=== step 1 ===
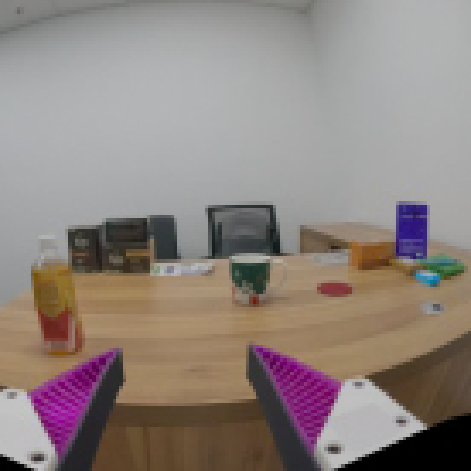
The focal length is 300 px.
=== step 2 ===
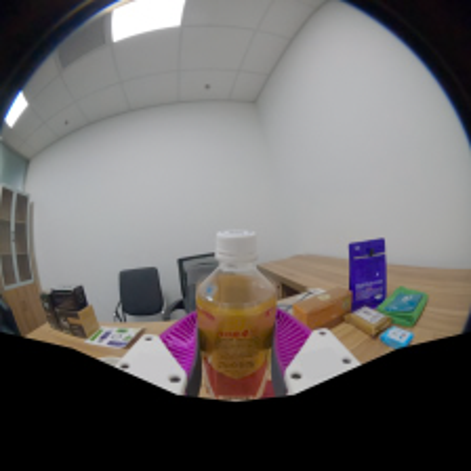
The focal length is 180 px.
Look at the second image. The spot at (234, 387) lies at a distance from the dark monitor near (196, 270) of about 109.6 centimeters.
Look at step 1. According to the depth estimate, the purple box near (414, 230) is 85.1 centimeters from the camera.
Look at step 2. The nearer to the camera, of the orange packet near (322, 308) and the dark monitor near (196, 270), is the orange packet.
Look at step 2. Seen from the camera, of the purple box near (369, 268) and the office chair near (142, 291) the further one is the office chair.
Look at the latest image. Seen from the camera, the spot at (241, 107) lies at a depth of 177.4 centimeters.
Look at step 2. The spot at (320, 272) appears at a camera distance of 88.2 centimeters.
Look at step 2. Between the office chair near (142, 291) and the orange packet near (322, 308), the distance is 136.6 centimeters.
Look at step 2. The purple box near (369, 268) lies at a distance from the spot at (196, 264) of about 111.4 centimeters.
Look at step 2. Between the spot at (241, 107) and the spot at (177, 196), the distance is 128.3 centimeters.
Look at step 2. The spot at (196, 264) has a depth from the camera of 129.4 centimeters.
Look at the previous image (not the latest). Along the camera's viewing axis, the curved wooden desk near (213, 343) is 44.9 centimeters out.
